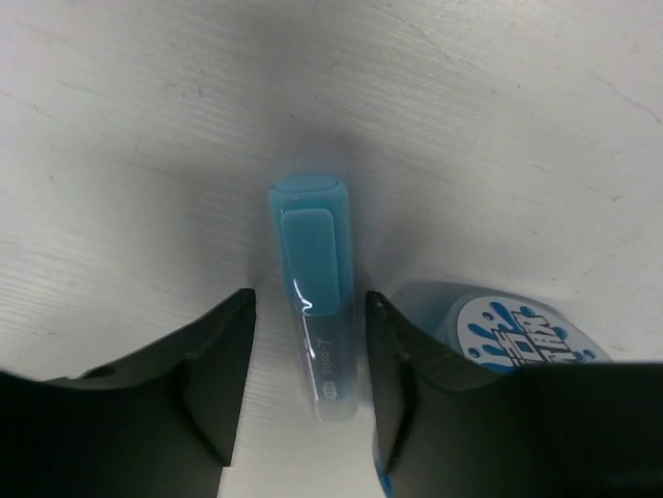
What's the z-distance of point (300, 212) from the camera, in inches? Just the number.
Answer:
4.6
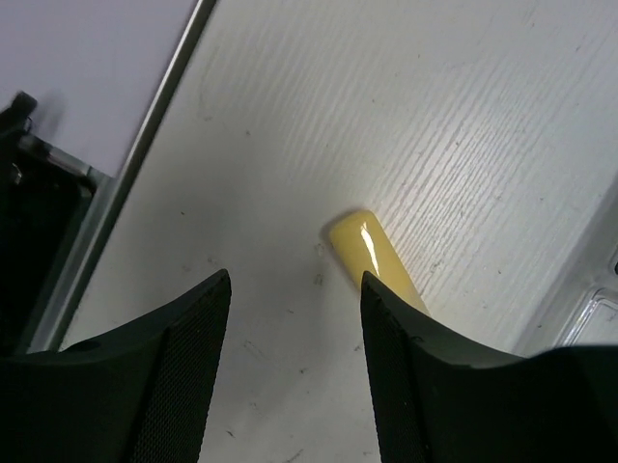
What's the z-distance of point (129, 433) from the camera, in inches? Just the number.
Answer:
2.7
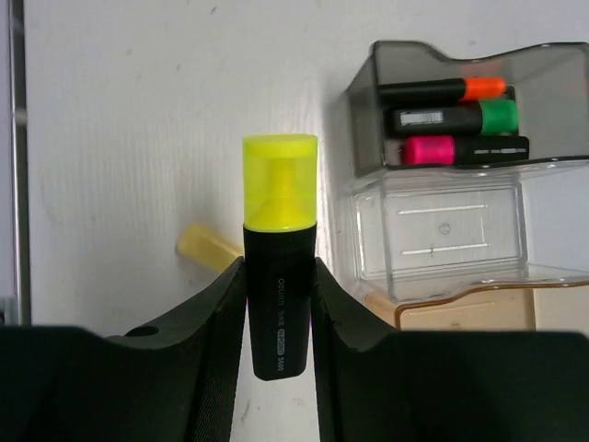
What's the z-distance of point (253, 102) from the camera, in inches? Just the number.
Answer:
10.6
